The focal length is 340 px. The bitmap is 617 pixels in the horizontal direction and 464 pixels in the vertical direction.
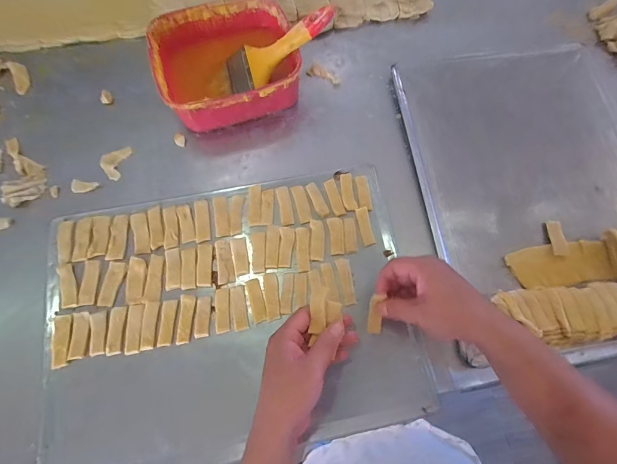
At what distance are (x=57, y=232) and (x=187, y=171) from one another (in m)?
0.18

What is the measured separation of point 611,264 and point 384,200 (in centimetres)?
29.0

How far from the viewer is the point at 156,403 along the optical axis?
1.308ft

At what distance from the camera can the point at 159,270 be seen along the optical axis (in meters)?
0.45

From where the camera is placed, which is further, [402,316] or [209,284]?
[209,284]

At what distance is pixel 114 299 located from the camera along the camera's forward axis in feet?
1.45

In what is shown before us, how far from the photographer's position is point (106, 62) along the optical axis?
55.2cm

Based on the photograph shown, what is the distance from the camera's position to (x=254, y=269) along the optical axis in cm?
44.9

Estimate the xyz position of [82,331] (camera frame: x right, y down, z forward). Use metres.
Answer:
(-0.277, 0.122, 0.428)

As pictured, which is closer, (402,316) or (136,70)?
(402,316)

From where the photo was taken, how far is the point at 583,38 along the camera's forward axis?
22.54 inches

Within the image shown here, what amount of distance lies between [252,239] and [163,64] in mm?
294

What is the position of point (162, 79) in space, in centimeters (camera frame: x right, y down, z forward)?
(-20.3, -21.3, 48.0)

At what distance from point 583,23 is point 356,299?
647 mm

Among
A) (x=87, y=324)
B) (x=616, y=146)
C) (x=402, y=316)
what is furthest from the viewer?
(x=616, y=146)

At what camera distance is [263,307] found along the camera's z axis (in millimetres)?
435

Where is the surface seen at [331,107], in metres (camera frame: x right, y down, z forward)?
(0.037, -0.196, 0.532)

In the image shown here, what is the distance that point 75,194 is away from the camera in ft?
1.61

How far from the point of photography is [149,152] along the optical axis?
50.5 cm

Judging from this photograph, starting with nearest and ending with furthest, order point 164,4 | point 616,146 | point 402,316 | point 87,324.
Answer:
point 402,316, point 87,324, point 616,146, point 164,4

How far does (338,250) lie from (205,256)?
177mm

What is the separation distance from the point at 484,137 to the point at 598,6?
0.37 metres
